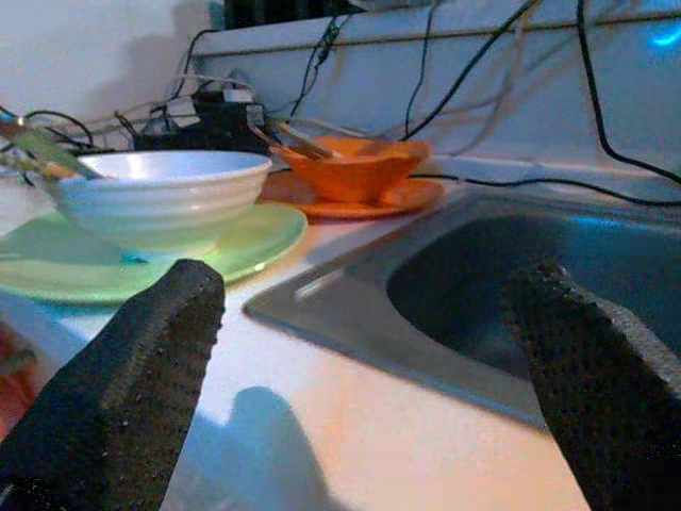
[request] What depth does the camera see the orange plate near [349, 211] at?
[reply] 16.7 in
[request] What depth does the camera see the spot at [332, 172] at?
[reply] 17.6 in
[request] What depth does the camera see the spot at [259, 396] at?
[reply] 7.2 in
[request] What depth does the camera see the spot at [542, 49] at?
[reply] 20.1 in
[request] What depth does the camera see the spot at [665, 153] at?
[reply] 18.9 in
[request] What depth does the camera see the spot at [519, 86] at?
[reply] 21.4 in
